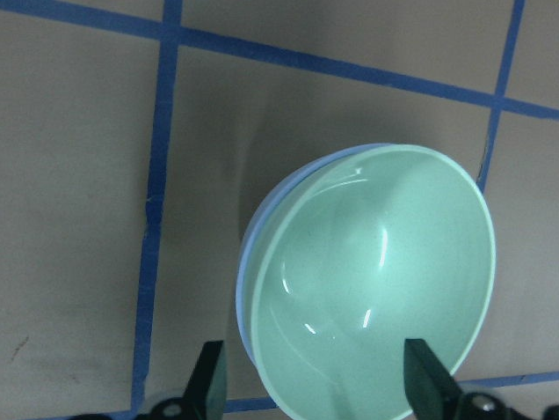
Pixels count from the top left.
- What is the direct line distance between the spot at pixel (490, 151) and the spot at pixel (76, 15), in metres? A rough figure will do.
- roughly 0.29 metres
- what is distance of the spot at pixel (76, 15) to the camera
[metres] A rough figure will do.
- roughly 0.21 metres
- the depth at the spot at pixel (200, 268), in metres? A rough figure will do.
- roughly 0.26 metres
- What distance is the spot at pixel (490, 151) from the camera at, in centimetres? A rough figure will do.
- roughly 32 centimetres
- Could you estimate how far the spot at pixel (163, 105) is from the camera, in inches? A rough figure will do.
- roughly 9 inches
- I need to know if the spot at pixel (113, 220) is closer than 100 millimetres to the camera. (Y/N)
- N
